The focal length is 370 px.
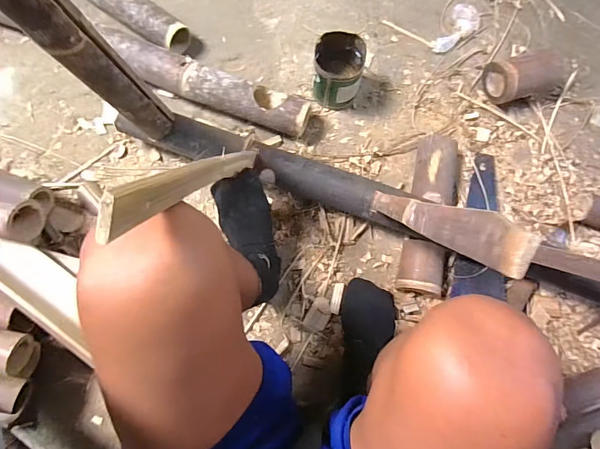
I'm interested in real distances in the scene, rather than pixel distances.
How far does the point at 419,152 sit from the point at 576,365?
0.50m

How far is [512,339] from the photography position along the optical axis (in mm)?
230

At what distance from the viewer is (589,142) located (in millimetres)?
778

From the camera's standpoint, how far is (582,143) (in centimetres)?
77.5

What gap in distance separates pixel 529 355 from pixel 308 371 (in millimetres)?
515

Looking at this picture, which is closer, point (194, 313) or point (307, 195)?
point (194, 313)

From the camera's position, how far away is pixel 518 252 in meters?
0.16

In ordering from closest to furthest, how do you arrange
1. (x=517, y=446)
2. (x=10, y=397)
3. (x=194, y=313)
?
(x=517, y=446)
(x=194, y=313)
(x=10, y=397)

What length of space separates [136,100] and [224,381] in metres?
0.45

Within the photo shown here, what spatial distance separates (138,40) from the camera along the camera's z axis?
0.74 m

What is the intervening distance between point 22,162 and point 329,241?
0.62 m

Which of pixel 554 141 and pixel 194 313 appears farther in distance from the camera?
pixel 554 141

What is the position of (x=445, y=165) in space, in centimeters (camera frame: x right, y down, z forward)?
(27.9, -11.2, 70.5)

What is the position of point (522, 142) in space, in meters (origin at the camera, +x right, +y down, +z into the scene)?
(0.472, -0.174, 0.774)

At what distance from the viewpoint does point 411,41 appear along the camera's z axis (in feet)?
2.68

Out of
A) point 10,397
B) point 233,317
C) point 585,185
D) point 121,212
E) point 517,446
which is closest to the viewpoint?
point 121,212

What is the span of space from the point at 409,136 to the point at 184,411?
67.0 centimetres

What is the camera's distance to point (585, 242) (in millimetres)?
724

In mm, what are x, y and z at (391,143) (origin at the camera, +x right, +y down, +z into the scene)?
(193, -170, 778)

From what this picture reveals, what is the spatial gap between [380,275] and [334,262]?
0.09 m

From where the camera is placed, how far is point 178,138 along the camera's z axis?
691 millimetres

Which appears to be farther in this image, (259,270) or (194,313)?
(259,270)

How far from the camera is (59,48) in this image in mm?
444
